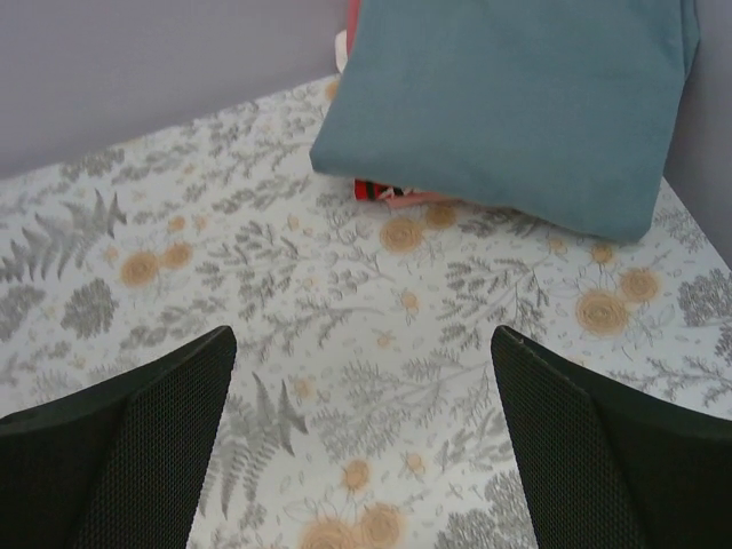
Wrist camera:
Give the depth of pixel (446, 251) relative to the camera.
40.5cm.

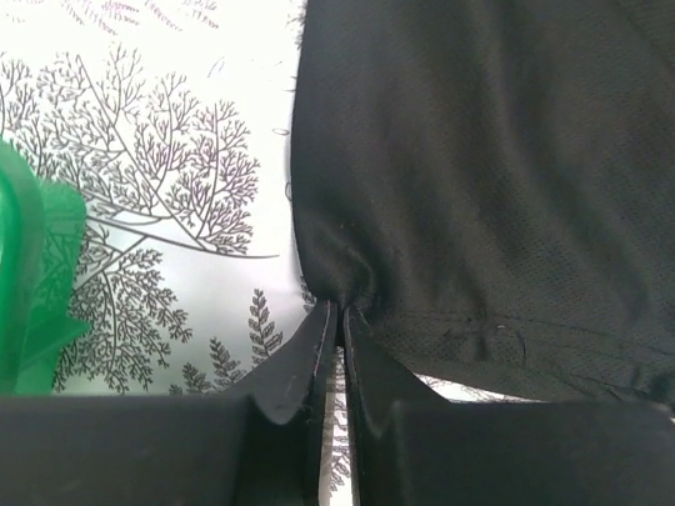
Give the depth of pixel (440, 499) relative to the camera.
2.9cm.

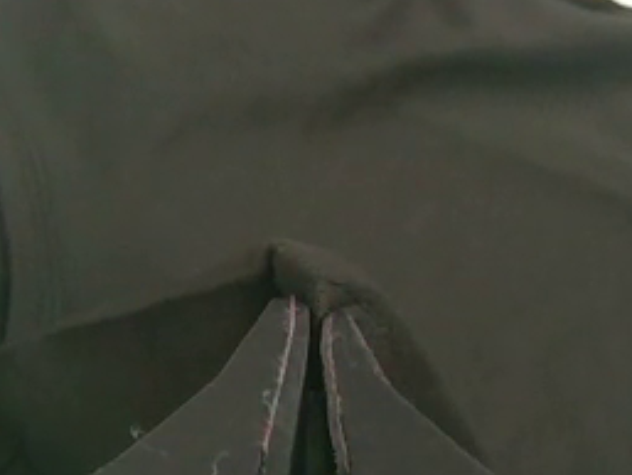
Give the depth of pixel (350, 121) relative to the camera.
31.8cm.

